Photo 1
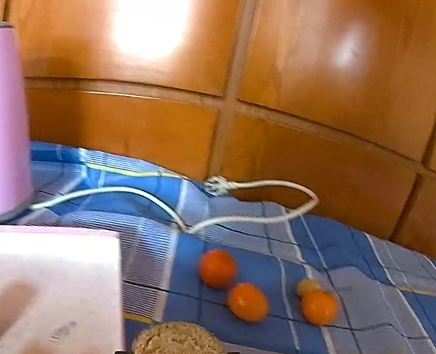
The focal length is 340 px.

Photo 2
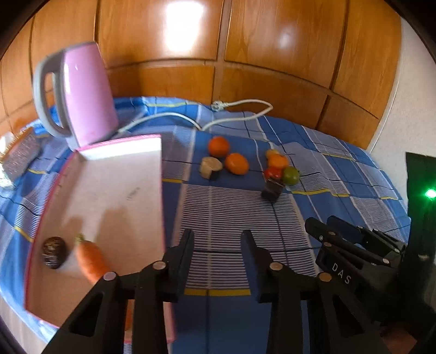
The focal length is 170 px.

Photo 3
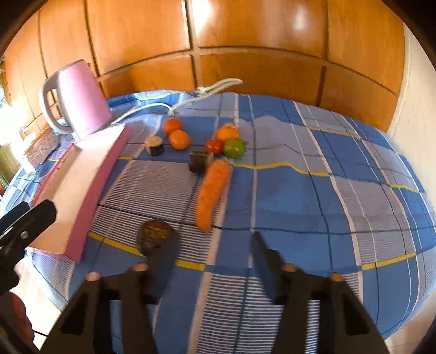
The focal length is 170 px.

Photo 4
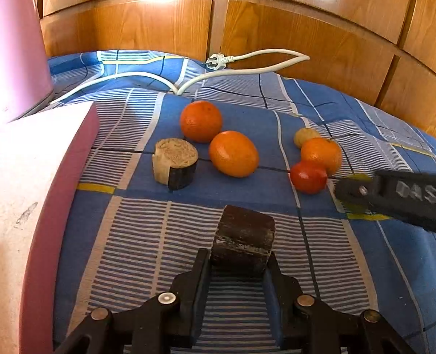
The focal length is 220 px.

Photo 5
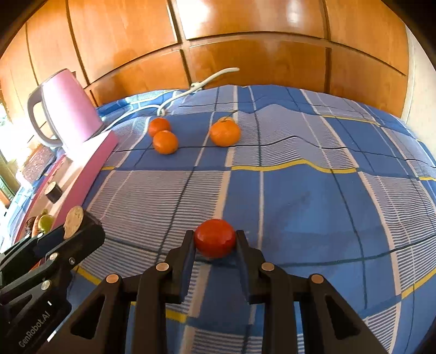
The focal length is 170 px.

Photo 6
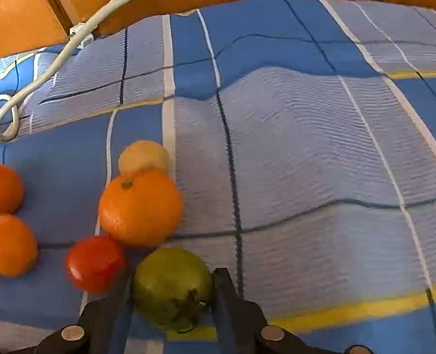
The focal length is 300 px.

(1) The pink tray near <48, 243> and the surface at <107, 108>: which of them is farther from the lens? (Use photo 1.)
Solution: surface at <107, 108>
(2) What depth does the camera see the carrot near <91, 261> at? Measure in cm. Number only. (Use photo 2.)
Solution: 11.7
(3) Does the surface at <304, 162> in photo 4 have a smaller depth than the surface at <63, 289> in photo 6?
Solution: No.
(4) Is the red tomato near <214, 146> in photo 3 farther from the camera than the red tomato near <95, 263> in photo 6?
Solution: Yes.
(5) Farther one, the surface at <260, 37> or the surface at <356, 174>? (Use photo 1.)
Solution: surface at <356, 174>
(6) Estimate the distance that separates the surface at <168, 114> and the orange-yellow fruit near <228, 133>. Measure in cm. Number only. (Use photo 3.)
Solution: 20.0
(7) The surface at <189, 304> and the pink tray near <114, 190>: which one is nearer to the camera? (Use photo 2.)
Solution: surface at <189, 304>
